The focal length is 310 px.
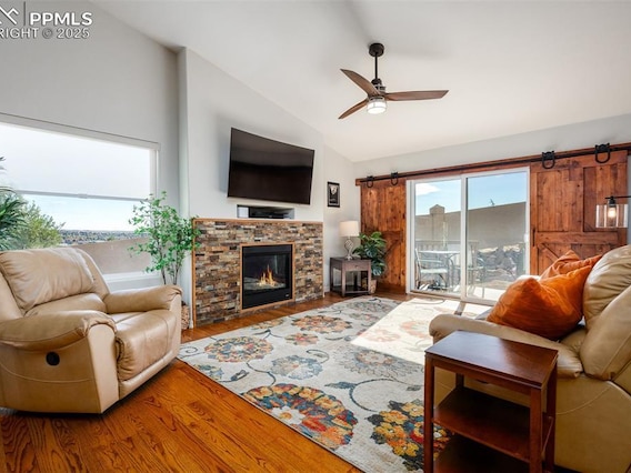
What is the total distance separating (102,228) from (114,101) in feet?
4.57

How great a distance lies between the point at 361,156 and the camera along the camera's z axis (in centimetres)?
579

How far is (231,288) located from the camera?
393 centimetres

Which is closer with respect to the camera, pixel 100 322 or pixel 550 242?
pixel 100 322

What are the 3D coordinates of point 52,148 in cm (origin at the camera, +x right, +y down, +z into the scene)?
(-259, -87, 300)

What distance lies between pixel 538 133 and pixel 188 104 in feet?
14.8

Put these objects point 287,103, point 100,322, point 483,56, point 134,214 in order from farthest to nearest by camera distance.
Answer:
point 287,103
point 134,214
point 483,56
point 100,322

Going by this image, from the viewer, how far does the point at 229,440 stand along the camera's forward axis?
163cm

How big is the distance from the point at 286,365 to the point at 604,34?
380cm

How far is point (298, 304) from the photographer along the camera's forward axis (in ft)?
15.3

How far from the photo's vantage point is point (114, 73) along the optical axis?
333 cm

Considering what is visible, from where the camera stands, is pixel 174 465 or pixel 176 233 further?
pixel 176 233

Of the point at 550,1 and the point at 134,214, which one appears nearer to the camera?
the point at 550,1

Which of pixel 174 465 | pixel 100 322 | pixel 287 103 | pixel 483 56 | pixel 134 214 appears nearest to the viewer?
pixel 174 465

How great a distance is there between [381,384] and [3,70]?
162 inches

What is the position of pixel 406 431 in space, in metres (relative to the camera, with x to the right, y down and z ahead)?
(0.49, 1.07, 1.71)

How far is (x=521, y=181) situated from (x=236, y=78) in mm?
4160

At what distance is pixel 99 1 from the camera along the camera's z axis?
3.10 m

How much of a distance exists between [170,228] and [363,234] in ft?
11.3

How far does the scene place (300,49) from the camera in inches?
132

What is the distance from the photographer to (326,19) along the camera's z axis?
9.68 ft

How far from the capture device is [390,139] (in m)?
4.99

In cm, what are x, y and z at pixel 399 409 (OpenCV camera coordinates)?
(51, 106, 191)
